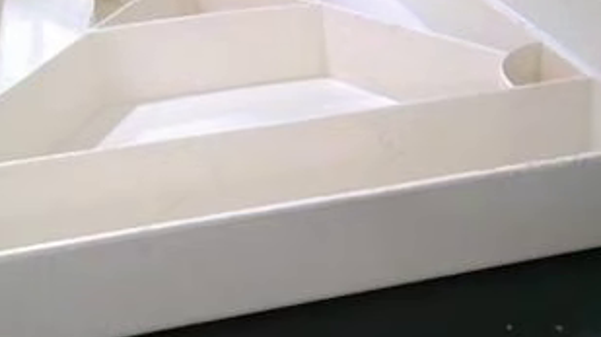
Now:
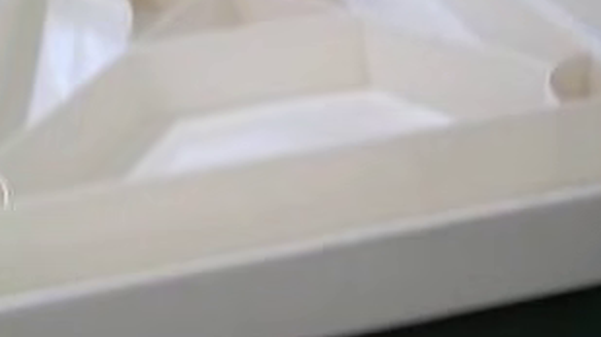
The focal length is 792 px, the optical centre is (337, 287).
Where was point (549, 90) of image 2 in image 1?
[503, 76]
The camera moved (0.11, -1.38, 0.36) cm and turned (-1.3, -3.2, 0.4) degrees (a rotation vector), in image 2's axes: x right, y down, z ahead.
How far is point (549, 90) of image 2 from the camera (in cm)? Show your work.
Match in image 1: (503, 76)
Lens distortion: small
Corrected for the turn = (503, 76) rotated by (1.3, 3.2, -0.4) degrees = (549, 52)
Disparity in y = 52 − 90 = -38 px
Pixels from centre = 52 − 287 = -235 px
Depth = (focal length × move down − pixels from centre × move ahead) ÷ disparity = (792 × (-1.38) − (-235) × 0.36) ÷ (-38) = (-1092.96 − (-84.6)) ÷ (-38) = -1008.36 ÷ (-38) = 26.5 cm
